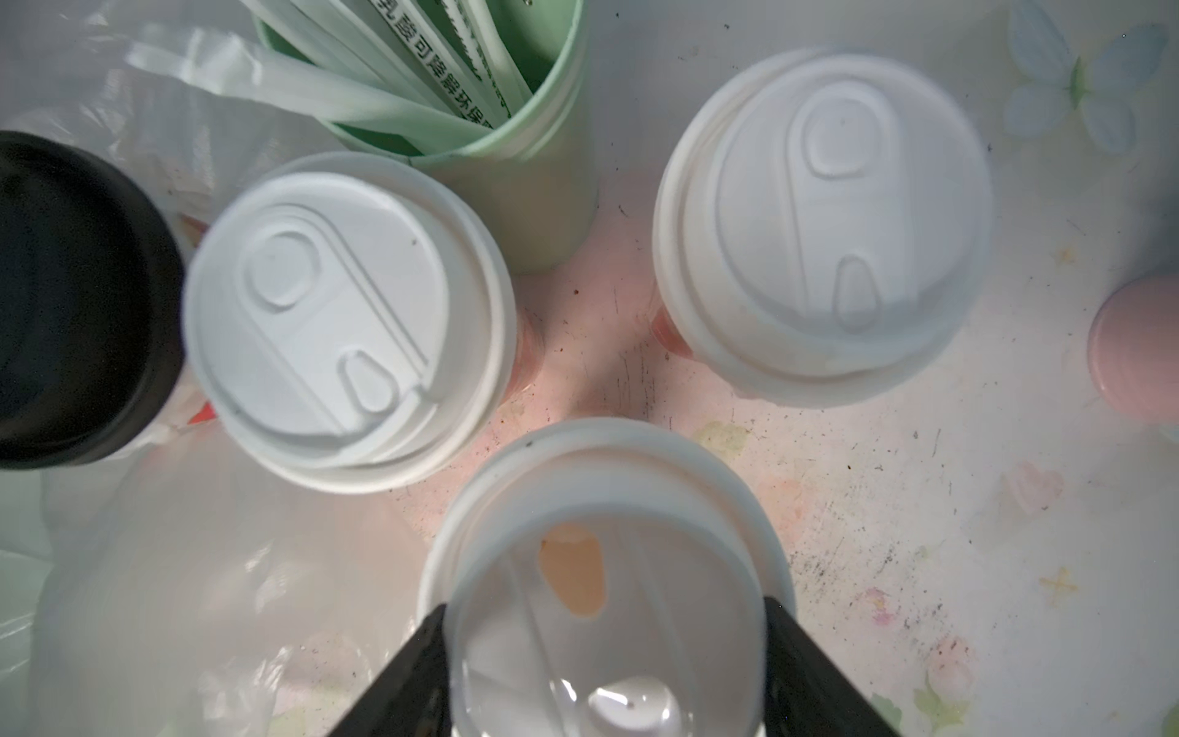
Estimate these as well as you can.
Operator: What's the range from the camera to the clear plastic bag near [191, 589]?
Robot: 29.8 cm
